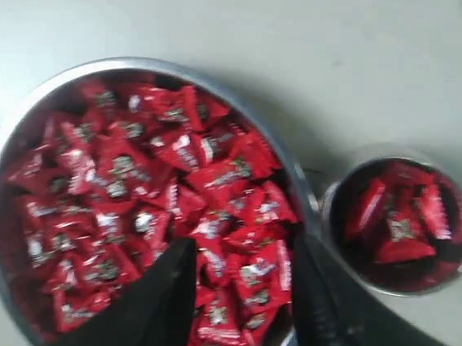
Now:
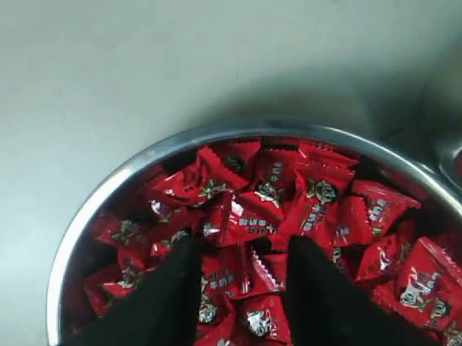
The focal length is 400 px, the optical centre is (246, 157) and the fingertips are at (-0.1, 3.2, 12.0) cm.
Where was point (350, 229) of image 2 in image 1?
[243, 207]
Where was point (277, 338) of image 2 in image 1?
[148, 241]
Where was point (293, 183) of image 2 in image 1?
[229, 150]
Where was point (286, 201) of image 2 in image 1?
[218, 158]
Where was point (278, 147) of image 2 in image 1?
[239, 126]
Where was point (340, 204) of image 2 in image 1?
[248, 184]
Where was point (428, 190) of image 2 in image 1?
[305, 217]
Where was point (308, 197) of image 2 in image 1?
[230, 164]
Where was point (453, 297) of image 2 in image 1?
[275, 295]
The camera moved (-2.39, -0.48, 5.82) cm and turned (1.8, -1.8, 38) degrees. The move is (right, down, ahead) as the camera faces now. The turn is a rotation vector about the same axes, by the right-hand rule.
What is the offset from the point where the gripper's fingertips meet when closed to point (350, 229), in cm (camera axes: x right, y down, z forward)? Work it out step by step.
Match in image 1: (243, 207)
Lens distortion: small
Corrected for the turn = (243, 207) rotated by (-1.8, 1.8, -38) degrees = (290, 206)
Disparity in x = 290 - 350 = -60 px
Pixels from centre = 290 - 246 = 44 px
Depth = (focal length * move right - pixels from centre * move ahead) / disparity = (400 * (-2.39) - 44 * 5.82) / (-60) = (-956 - 256.08) / (-60) = -1212.08 / (-60) = 20.2 cm
Right of the camera = (x - centre x) * depth / focal length = (350 - 246) * 20.2 / 400 = 5.3 cm
Down from the camera = (y - centre y) * depth / focal length = (229 - 157) * 20.2 / 400 = 3.6 cm
Offset = (right, down, depth) - fingertips = (5.3, 3.6, 20.2) - (-0.1, 3.2, 12.0) = (5.4, 0.4, 8.2) cm
Between the fingers? no
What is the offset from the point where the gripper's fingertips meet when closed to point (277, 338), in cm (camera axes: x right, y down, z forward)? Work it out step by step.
Match in image 1: (148, 241)
Lens distortion: small
Corrected for the turn = (148, 241) rotated by (-1.8, 1.8, -38) degrees = (236, 292)
Disparity in y = 292 - 338 = -46 px
Pixels from centre = 292 - 157 = 135 px
Depth = (focal length * move down - pixels from centre * move ahead) / disparity = (400 * (-0.48) - 135 * 5.82) / (-46) = (-192 - 785.7) / (-46) = -977.7 / (-46) = 21.3 cm
Right of the camera = (x - centre x) * depth / focal length = (277 - 246) * 21.3 / 400 = 1.7 cm
Down from the camera = (y - centre y) * depth / focal length = (338 - 157) * 21.3 / 400 = 9.6 cm
Offset = (right, down, depth) - fingertips = (1.7, 9.6, 21.3) - (-0.1, 3.2, 12.0) = (1.8, 6.4, 9.3) cm
Between the fingers? no
